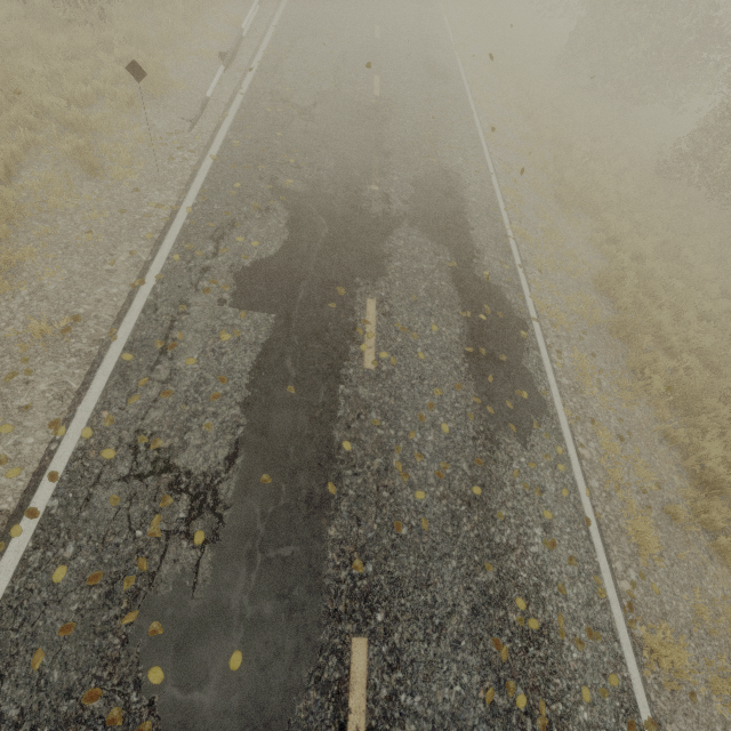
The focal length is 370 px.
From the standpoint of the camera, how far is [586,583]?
505 centimetres

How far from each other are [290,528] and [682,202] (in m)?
17.4

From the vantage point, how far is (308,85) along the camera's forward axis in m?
10.6

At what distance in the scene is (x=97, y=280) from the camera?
5.79 metres

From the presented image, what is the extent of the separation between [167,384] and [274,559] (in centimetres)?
270

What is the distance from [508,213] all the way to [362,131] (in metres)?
4.56

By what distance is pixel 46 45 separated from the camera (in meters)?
8.60

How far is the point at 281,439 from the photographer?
4934mm

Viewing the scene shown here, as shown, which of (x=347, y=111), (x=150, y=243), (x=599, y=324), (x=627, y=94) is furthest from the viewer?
(x=627, y=94)

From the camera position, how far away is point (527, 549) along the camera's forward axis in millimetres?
5035

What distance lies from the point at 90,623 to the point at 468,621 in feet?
13.2

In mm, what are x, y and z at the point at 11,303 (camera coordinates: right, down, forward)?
(-5089, -896, 5262)

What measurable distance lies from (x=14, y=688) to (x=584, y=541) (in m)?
6.69

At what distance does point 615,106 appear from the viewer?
58.2 feet

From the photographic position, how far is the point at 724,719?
15.6 feet

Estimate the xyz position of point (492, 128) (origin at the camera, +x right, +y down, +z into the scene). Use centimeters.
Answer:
(151, -281, 434)

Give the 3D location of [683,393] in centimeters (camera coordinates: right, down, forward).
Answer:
(646, 57, 742)

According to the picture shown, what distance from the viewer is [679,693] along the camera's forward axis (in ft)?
15.7

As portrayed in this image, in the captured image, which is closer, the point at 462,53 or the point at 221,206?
the point at 221,206

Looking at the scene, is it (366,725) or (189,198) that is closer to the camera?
(366,725)

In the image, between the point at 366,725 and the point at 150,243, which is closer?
the point at 366,725

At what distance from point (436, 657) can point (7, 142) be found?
1087 cm

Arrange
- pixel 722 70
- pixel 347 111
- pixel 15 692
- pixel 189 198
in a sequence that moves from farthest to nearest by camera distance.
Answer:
pixel 722 70
pixel 347 111
pixel 189 198
pixel 15 692
